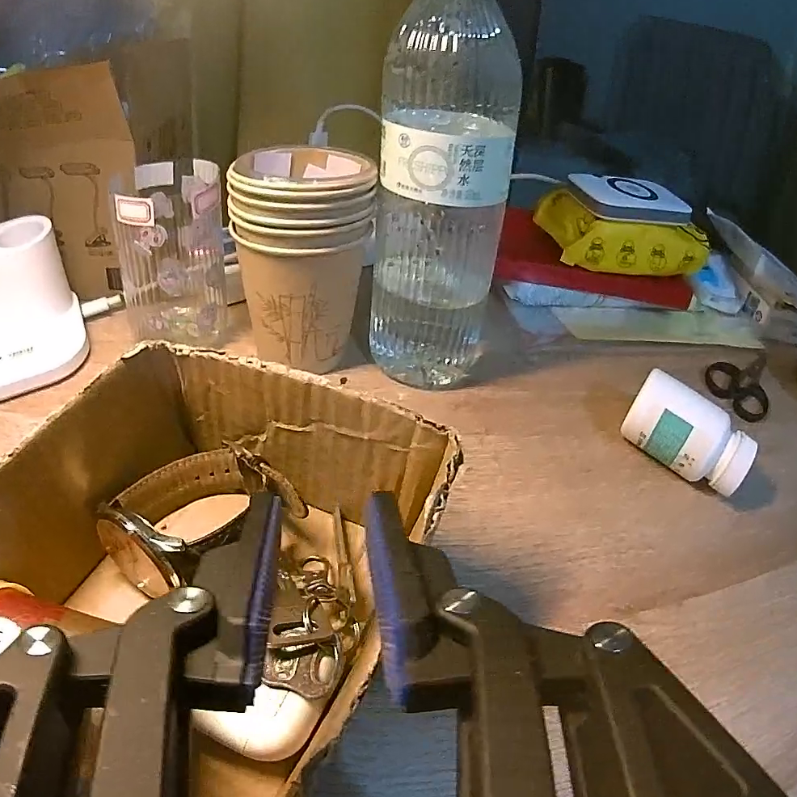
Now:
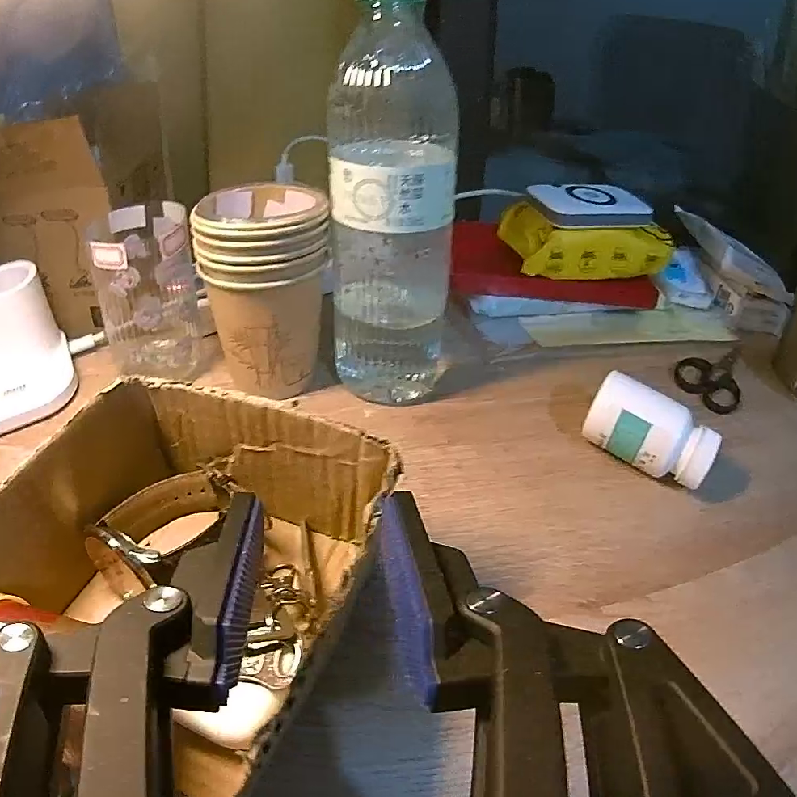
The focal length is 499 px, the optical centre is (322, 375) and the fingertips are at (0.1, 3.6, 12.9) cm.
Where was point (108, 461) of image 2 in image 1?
[124, 435]
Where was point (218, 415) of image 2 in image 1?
[253, 389]
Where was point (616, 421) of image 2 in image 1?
[658, 421]
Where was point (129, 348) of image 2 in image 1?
[148, 313]
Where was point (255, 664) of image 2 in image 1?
[288, 669]
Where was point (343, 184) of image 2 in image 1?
[399, 150]
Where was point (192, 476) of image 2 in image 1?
[217, 455]
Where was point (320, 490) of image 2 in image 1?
[363, 477]
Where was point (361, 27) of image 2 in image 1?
out of view
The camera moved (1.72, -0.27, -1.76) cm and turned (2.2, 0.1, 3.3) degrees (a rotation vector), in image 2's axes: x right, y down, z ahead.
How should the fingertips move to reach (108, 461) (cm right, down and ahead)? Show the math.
Same point in image 1: (124, 435)
Lens distortion: too large to triangulate
Estimated depth ≈ 20.1 cm
Right of the camera ≈ -9.3 cm
Down from the camera ≈ 3.8 cm
Offset = (right, down, depth) − fingertips = (-9.3, 3.8, 20.1) − (0.1, 3.6, 12.9) = (-9.4, 0.2, 7.2) cm
Is that point where the fingertips would close? no
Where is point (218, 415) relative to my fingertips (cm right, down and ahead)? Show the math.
Same point in image 1: (253, 389)
Lens distortion: small
With the camera's turn undone = (253, 389) rotated by (-2.2, -0.1, -3.3) degrees = (253, 412)
Disparity in x = 253 − 218 = 35 px
Pixels from centre = 253 − 322 = -69 px
Depth = (focal length × move right − pixels from centre × move ahead) ÷ disparity = (499 × 1.72 − (-69) × (-1.76)) ÷ 35 = (858.28 − 121.44) ÷ 35 = 736.84 ÷ 35 = 21.1 cm
Right of the camera = (x − centre x) × depth ÷ focal length = (218 − 322) × 21.1 ÷ 499 = -4.4 cm
Down from the camera = (y − centre y) × depth ÷ focal length = (415 − 375) × 21.1 ÷ 499 = 1.7 cm
Offset = (right, down, depth) − fingertips = (-4.4, 1.7, 21.1) − (0.1, 3.6, 12.9) = (-4.5, -1.9, 8.2) cm
Is that point where the fingertips would close? no
